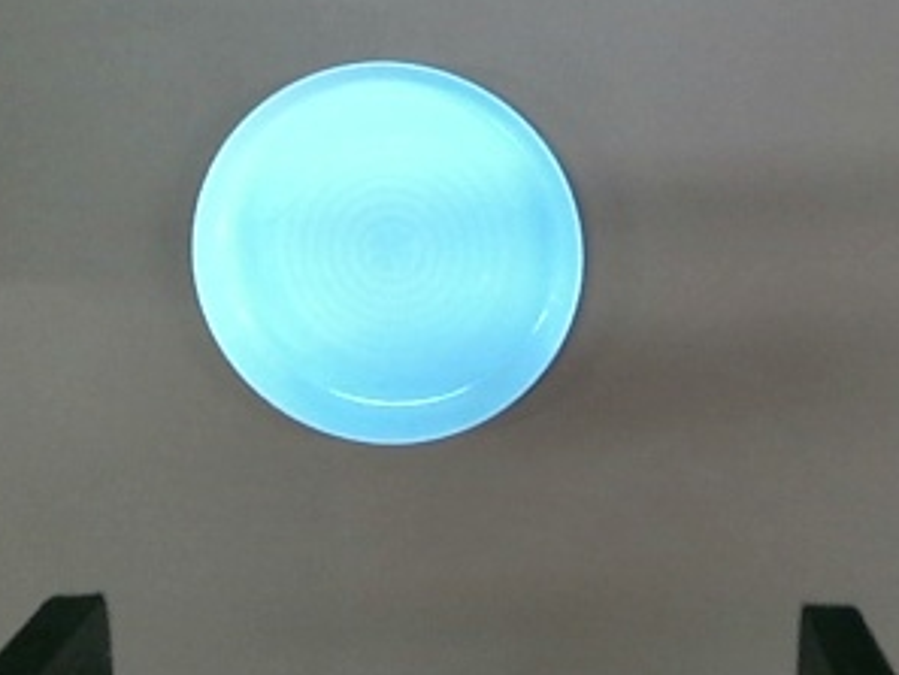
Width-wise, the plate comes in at 19 cm.
